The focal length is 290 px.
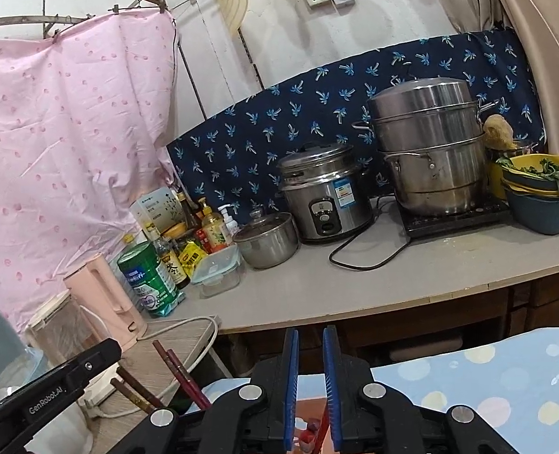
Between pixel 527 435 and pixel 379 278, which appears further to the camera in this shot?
pixel 379 278

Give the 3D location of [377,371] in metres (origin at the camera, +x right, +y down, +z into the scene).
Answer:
(0.147, 0.216, 0.375)

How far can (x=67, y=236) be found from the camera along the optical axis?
66.5 cm

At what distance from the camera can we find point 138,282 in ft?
2.408

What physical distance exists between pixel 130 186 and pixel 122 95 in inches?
13.96

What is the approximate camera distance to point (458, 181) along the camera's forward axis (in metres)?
0.551

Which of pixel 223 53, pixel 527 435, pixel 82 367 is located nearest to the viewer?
pixel 82 367

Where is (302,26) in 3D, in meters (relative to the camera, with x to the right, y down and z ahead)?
(0.064, -0.797, 0.925)

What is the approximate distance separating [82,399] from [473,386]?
2.251 feet

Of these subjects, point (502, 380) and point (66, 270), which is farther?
point (66, 270)

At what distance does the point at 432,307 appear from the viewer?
0.551 meters

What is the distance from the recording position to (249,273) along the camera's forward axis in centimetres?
82.7

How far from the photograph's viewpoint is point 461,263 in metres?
0.483

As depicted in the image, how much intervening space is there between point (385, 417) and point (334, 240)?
756 millimetres

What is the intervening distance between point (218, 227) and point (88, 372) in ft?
2.884

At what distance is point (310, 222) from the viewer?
0.795m

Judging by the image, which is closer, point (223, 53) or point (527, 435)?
point (527, 435)

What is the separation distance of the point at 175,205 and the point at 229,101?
48.8 cm

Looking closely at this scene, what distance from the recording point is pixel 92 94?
79.7 centimetres

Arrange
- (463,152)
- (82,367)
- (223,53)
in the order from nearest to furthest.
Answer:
(82,367)
(463,152)
(223,53)

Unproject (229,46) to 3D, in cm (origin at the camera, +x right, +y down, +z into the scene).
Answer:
(-22.6, -76.4, 102.4)

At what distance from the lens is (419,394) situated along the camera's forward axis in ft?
0.988

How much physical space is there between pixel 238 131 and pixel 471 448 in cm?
110.9
